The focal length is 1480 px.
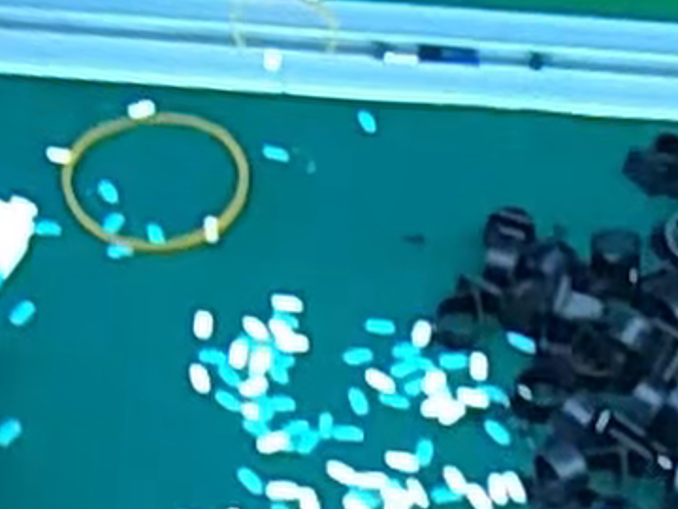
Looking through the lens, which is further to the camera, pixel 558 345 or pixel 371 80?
pixel 371 80

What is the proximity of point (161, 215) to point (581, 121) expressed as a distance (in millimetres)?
119

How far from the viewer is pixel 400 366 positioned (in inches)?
13.99

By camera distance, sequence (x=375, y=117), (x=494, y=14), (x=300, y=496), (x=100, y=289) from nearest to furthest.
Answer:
1. (x=300, y=496)
2. (x=100, y=289)
3. (x=375, y=117)
4. (x=494, y=14)

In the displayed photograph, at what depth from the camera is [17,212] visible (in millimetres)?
374

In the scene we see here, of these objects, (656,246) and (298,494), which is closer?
(298,494)

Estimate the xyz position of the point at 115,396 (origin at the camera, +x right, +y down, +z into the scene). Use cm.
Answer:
(-5.2, 3.3, 34.2)

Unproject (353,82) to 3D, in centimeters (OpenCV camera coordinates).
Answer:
(0.4, -4.8, 42.0)

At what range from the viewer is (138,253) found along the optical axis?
370mm

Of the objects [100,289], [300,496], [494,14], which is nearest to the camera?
[300,496]

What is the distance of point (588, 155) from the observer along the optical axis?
0.405 m

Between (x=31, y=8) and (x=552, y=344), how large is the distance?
18.3cm

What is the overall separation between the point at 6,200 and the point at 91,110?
39mm

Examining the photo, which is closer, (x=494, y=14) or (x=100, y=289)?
(x=100, y=289)

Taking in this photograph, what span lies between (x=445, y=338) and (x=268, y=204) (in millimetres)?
60

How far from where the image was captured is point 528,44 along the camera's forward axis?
17.54 inches

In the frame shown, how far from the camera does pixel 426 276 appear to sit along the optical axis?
377mm

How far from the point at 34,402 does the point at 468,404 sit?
0.102 metres

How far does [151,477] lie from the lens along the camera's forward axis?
0.329m

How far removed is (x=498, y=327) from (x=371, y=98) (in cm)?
8.4

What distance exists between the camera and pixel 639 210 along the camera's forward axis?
15.63 inches

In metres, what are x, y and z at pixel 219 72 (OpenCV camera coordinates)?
(-0.033, -0.051, 0.414)

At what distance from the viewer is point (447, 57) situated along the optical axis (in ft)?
1.443
